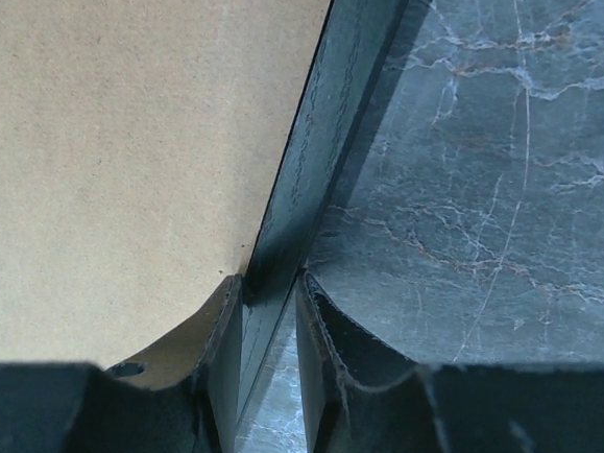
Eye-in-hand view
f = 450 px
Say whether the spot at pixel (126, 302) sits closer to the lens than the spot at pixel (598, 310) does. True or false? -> False.
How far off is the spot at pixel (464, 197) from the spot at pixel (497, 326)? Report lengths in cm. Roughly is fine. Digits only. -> 4
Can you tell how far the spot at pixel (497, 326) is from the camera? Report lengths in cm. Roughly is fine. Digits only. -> 14
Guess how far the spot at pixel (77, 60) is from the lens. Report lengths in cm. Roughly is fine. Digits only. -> 14
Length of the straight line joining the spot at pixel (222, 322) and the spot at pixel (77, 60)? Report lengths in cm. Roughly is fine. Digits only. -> 10
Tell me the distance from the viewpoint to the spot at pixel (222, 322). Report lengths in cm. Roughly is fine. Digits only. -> 10
